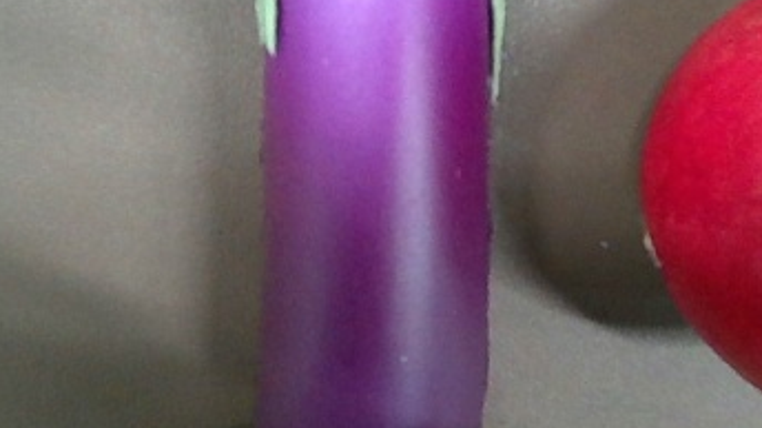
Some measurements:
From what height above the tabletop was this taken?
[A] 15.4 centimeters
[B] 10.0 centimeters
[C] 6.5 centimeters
[A]
